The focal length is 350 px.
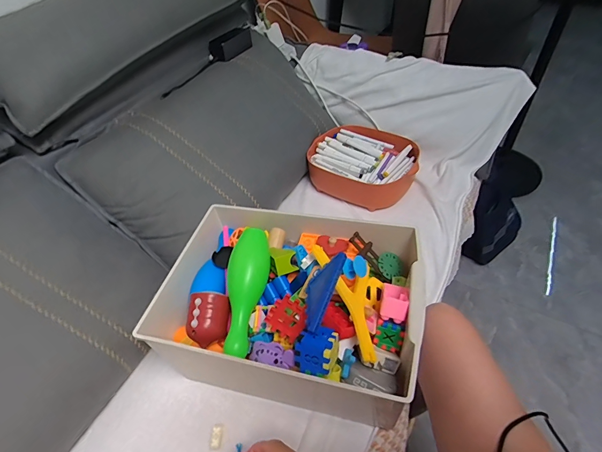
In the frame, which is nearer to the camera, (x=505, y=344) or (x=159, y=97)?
(x=159, y=97)

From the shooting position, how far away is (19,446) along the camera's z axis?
53.4cm

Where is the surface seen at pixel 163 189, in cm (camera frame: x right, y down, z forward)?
(-29.3, -7.7, 74.7)

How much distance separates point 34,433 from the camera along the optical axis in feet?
1.80

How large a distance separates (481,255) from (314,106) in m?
0.73

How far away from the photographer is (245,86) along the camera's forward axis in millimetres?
914

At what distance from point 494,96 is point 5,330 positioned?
113.4 cm

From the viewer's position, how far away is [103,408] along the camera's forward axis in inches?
23.86

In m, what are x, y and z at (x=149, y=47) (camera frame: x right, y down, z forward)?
(-0.349, -0.411, 0.812)

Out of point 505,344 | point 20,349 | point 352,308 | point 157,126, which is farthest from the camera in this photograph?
point 505,344

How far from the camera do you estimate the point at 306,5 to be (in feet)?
5.16

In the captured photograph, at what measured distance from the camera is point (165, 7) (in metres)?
0.83

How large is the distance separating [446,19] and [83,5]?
38.87 inches

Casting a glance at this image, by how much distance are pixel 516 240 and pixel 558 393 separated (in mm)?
497

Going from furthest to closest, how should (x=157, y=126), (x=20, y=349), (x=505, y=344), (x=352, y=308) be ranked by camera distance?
(x=505, y=344) → (x=157, y=126) → (x=20, y=349) → (x=352, y=308)

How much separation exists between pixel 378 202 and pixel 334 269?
0.39m

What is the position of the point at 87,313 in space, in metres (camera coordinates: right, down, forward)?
(-0.361, 0.148, 0.593)

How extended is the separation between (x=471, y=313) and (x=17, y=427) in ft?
3.54

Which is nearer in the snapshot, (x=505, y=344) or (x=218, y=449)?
(x=218, y=449)

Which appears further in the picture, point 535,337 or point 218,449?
point 535,337

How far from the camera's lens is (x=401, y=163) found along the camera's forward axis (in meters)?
0.89

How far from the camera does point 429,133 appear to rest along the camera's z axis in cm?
99.4

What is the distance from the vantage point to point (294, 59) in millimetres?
1111
